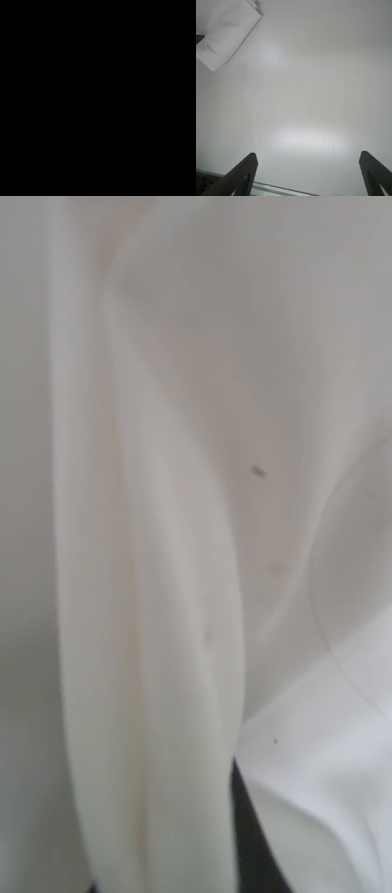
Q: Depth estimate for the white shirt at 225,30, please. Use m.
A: 0.383 meters
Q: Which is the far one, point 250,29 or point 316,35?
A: point 250,29
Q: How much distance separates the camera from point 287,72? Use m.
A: 0.330 meters
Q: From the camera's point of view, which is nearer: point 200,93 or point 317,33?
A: point 317,33
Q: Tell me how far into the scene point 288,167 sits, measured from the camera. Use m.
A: 0.347 meters
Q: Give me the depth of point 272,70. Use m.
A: 0.348 meters
